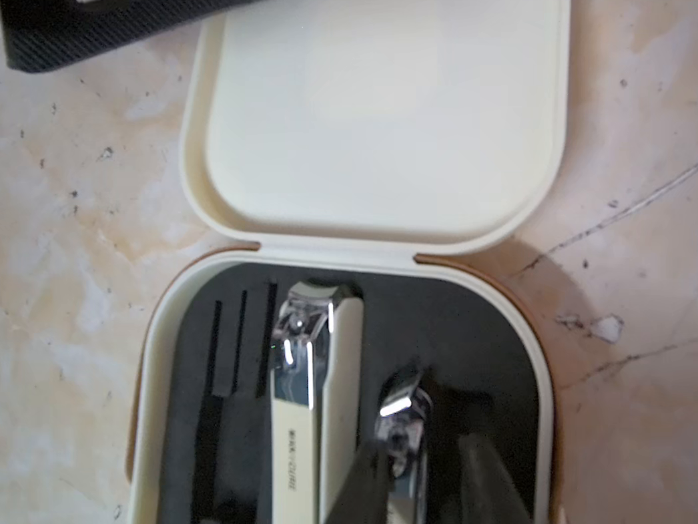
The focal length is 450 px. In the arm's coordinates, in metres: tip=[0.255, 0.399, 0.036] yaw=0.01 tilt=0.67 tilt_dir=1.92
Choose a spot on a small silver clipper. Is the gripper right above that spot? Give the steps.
Small silver clipper: at (404, 418)
Going straight down, the gripper lands at: (421, 475)
Gap right in the image ≈ -0.004 m
Gap up in the image ≈ 0.011 m
Image right, in the arm's axes = (cos(yaw), sin(yaw)) = (cos(0.01), sin(0.01)) = (1.000, 0.010)
Image up, in the arm's axes = (-sin(yaw), cos(yaw)) = (-0.010, 1.000)
Move = gap right × image right + gap up × image up = -0.004 × (1.000, 0.010) + 0.011 × (-0.010, 1.000) = (-0.004, 0.011) m
New position = tip + move = (0.255, 0.399) + (-0.004, 0.011) = (0.251, 0.410) m
Length of the move = √((-0.004)² + 0.011²) = 0.012 m
Lined up (within 0.02 m)? 0.012 < 0.02, so yes
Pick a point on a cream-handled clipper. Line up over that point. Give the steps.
Cream-handled clipper: at (308, 418)
Going straight down, the gripper lands at: (421, 475)
Gap right in the image ≈ -0.027 m
Gap up in the image ≈ 0.010 m
Image right, in the arm's axes = (cos(yaw), sin(yaw)) = (cos(0.01), sin(0.01)) = (1.000, 0.010)
Image up, in the arm's axes = (-sin(yaw), cos(yaw)) = (-0.010, 1.000)
Move = gap right × image right + gap up × image up = -0.027 × (1.000, 0.010) + 0.010 × (-0.010, 1.000) = (-0.027, 0.010) m
New position = tip + move = (0.255, 0.399) + (-0.027, 0.010) = (0.228, 0.409) m
Length of the move = √((-0.027)² + 0.010²) = 0.029 m
Lined up already (within 0.02 m)? 0.029 ≥ 0.02, so no
